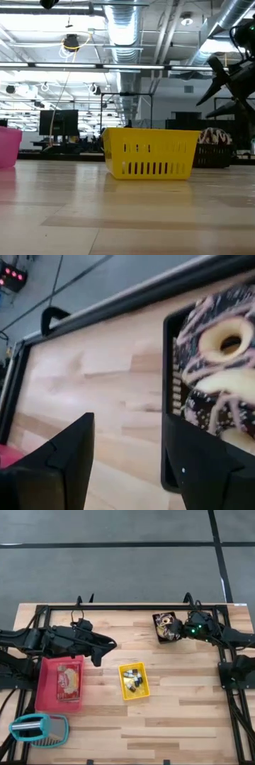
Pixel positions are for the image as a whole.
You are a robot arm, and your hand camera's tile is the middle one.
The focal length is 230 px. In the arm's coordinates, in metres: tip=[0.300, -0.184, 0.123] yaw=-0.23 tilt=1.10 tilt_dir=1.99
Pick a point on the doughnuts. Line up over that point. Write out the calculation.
Doughnuts: pixel (236, 333)
Where the gripper would land: (248, 450)
Gap right in the picture: about 0.033 m (measured in the arm's xy plane; from this camera angle, the point appears left of the landing spot)
Gap up in the picture: about 0.068 m
Picture right, in the arm's axes = (cos(yaw), sin(yaw)) = (cos(-0.23), sin(-0.23)) = (0.974, -0.228)
Picture up, in the arm's axes = (-sin(yaw), cos(yaw)) = (0.228, 0.974)
Move = gap right * picture right + gap up * picture up = 0.033 * (0.974, -0.228) + 0.068 * (0.228, 0.974) = (0.048, 0.059) m
New position = tip + move = (0.300, -0.184) + (0.048, 0.059) = (0.348, -0.125) m
Distance to move = sqrt(0.048^2 + 0.059^2) = 0.076 m
Lined up already (within 0.02 m)? 0.076 >= 0.02, so no
